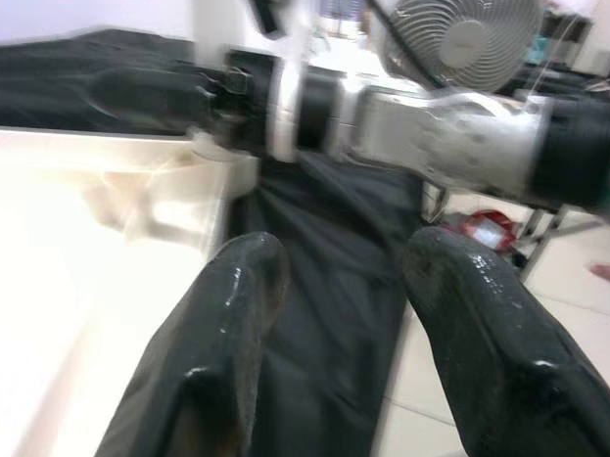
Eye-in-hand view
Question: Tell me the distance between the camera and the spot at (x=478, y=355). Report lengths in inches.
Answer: roughly 2.5 inches

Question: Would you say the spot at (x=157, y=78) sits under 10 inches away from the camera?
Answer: yep

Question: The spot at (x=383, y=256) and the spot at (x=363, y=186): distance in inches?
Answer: roughly 3.0 inches

